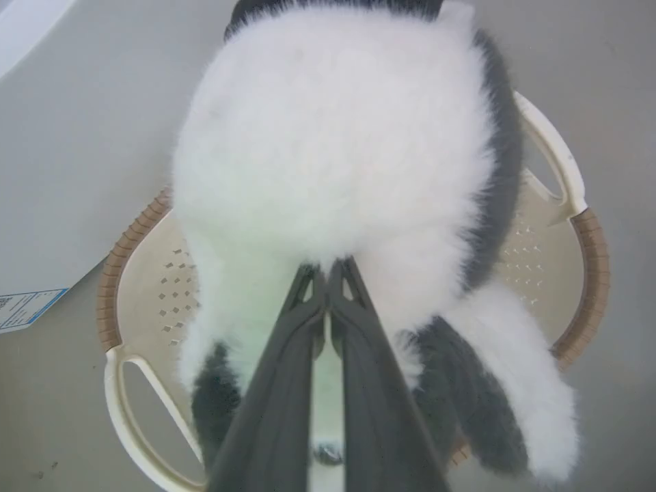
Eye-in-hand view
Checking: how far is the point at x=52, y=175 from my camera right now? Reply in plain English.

Along the camera's viewing axis, the point at x=52, y=175 is 235 mm out.

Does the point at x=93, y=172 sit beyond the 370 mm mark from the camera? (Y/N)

N

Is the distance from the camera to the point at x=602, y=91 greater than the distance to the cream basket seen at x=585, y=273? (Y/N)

Y

